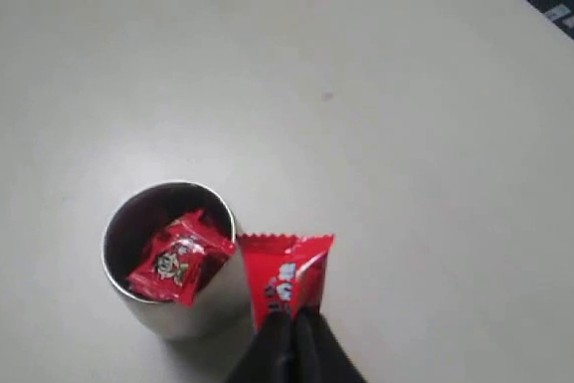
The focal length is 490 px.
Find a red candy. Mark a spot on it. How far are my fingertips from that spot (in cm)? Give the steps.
Where the fingertips would meet: pixel (294, 348), depth ≈ 12.0 cm
Red candy: pixel (286, 266), depth ≈ 11.9 cm
Forward = object depth − fingertip depth = 11.9 − 12.0 = -0.1 cm
Right of the fingertips ≈ -0.2 cm
Down from the fingertips ≈ -2.0 cm
Distance = √(forward² + right² + down²) = √((-0.1)² + (-0.2)² + (-2.0)²) = 2.0 cm
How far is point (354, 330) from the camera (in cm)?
29.1
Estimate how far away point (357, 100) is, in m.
0.376
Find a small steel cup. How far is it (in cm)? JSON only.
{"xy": [153, 208], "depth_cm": 26.4}
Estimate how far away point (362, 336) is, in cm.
28.9
